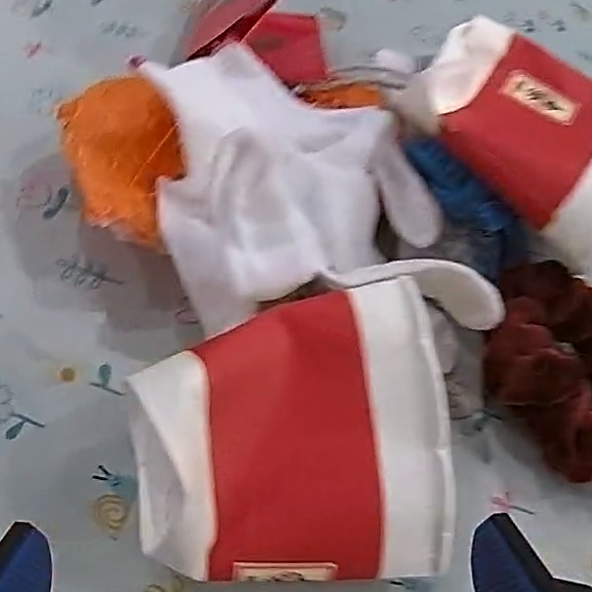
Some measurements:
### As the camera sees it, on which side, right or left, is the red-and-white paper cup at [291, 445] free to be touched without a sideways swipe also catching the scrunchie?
Left

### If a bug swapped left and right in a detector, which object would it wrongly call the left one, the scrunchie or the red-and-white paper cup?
The scrunchie

